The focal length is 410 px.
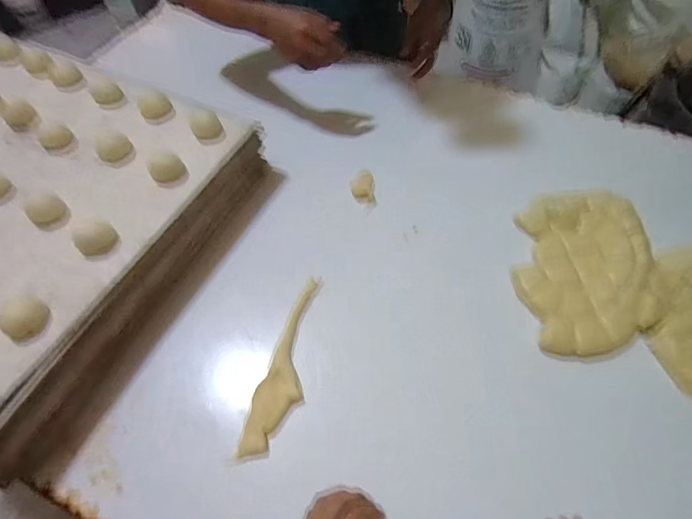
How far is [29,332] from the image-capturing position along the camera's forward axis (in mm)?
484

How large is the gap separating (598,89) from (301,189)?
1.556 meters

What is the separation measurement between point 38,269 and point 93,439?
0.770 feet

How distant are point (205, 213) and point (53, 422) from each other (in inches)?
13.38

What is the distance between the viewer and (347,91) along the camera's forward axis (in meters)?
0.926

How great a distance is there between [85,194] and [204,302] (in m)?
0.234

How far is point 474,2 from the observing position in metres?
1.926

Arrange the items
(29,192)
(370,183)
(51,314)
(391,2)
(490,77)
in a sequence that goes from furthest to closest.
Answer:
(490,77)
(391,2)
(370,183)
(29,192)
(51,314)

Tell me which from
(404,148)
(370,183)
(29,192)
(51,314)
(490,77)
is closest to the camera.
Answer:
(51,314)

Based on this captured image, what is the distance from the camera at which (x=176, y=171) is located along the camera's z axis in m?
0.629

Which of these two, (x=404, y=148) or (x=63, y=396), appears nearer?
(x=63, y=396)

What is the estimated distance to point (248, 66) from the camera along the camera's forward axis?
0.981 metres

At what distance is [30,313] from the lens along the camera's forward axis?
48.7 cm

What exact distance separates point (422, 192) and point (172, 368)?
21.20 inches

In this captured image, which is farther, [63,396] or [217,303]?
[217,303]

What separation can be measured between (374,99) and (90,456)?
0.820m

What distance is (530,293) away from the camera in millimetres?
627

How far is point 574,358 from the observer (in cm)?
58.1

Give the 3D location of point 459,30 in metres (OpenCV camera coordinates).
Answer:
(0.563, -1.136, 2.027)

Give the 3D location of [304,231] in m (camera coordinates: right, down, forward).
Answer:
(-0.075, -0.050, 0.738)

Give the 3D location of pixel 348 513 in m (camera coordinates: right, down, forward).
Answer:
(0.002, 0.290, 0.465)

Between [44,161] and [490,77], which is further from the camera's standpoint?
[490,77]

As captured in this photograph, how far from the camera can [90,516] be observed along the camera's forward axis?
49.0cm
